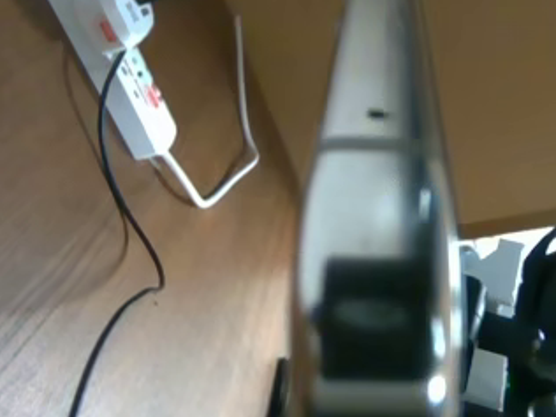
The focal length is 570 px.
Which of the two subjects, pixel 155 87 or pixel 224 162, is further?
pixel 224 162

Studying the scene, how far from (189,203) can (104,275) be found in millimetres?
166

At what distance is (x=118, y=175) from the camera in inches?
20.71

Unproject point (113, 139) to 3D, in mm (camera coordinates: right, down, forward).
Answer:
(-141, -61, 532)

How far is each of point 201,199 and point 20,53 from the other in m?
0.244

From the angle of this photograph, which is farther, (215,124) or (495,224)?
(495,224)

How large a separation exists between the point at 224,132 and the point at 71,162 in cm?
30.2

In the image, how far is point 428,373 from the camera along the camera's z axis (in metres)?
0.059

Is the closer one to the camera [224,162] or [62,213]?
[62,213]

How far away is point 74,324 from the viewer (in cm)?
43.9

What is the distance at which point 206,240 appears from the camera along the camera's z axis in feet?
2.128

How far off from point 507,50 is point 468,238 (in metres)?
0.360

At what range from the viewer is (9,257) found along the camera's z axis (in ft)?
1.316

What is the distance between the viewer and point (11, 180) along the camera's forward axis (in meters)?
0.416

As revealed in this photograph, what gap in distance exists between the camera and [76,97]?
1.630 feet

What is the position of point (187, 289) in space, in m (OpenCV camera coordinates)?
(-0.085, 0.078, 0.587)

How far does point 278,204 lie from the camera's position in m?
0.889

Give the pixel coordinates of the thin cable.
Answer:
(129, 303)
